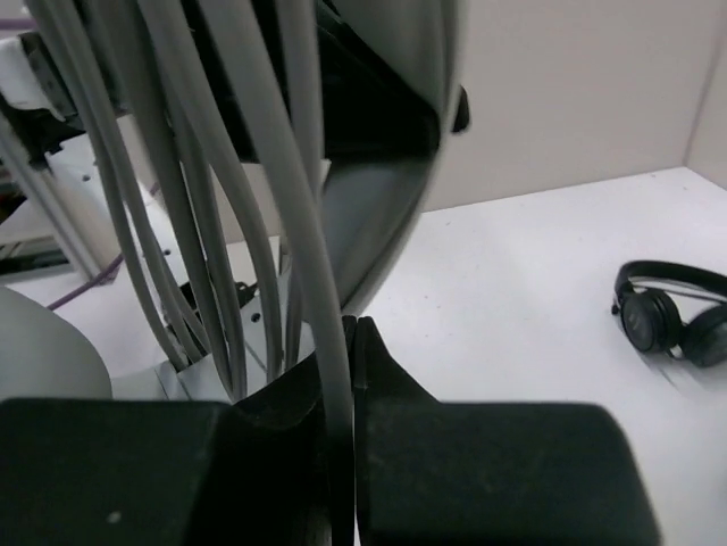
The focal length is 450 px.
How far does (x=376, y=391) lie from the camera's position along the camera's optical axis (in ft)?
0.28

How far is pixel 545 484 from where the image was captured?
0.03 metres

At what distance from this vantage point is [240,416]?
0.120 ft

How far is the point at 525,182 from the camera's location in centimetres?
77.8

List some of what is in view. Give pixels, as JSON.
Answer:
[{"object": "cable", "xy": [307, 228]}]

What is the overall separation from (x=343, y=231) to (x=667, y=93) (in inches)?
31.47

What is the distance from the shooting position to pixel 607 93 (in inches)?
27.79

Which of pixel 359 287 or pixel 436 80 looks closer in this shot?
pixel 436 80

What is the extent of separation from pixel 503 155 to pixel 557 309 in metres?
0.30

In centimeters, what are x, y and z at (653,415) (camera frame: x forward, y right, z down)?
(43.1, 27.4, 14.2)

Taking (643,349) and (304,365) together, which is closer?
(304,365)

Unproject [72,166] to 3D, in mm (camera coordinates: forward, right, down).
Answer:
(433, -296, -101)

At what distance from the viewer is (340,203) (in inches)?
6.11

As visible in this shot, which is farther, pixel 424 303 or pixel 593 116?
pixel 593 116

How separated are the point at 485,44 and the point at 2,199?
43.54 inches

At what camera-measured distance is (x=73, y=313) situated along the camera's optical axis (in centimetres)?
66.7

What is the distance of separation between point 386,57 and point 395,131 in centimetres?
2.1

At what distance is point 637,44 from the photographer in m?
0.67
